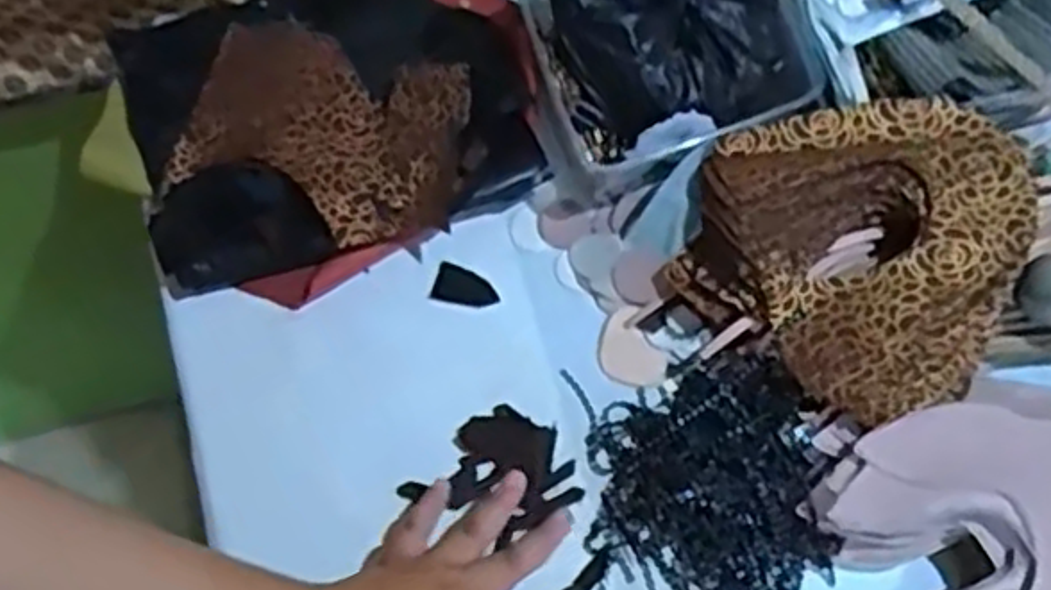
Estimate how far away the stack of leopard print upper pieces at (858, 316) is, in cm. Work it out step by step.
Edge pixels: (698, 171), (1003, 309)
True size: about 19.8 cm
Size in pixels = sqrt((1003 - 698)^2 + (309 - 171)^2) = 335 px
Focal length: about 1040 px
Distance = focal length * true size / size in pixels = 1040 * 19.8 / 335 = 61.5 cm
